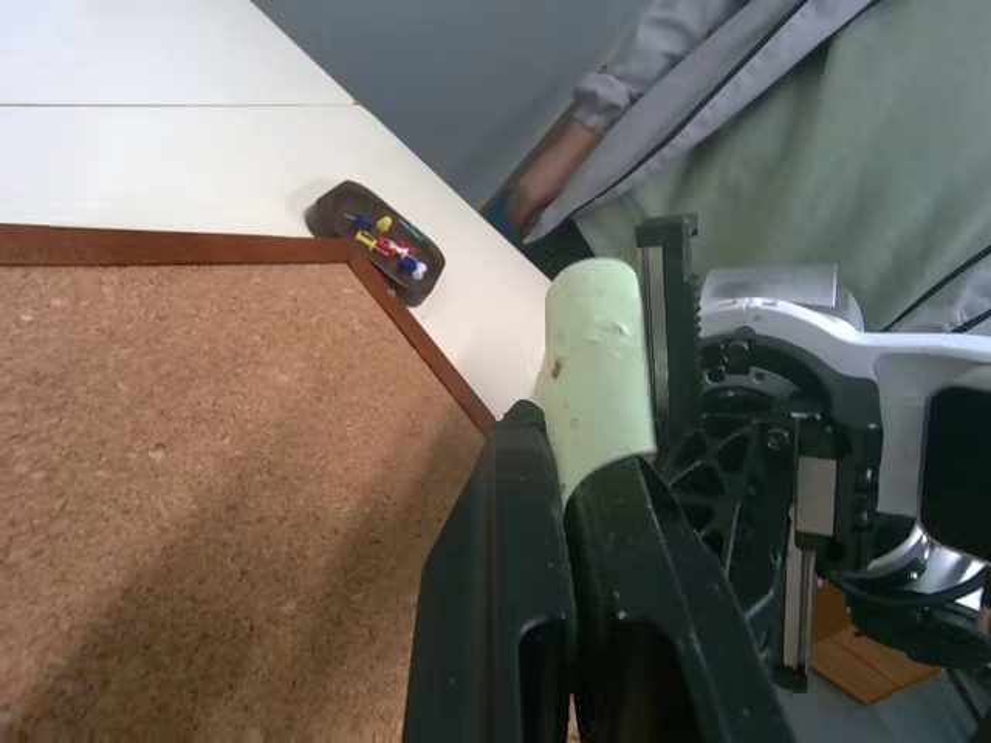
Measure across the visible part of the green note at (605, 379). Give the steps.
Actual size: about 1.6 cm
Endpoints: (537, 386), (649, 376)
Apparent size = sqrt((649 - 537)^2 + (386 - 376)^2) = 112 px
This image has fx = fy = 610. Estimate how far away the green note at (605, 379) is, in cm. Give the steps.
Distance = focal length * actual size / apparent size = 610 * 1.6 / 112 = 8.7 cm
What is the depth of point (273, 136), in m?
0.404
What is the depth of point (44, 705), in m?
0.128
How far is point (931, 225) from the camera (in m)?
0.562
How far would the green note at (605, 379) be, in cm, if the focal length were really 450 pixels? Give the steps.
Distance = focal length * actual size / apparent size = 450 * 1.6 / 112 = 6.4 cm
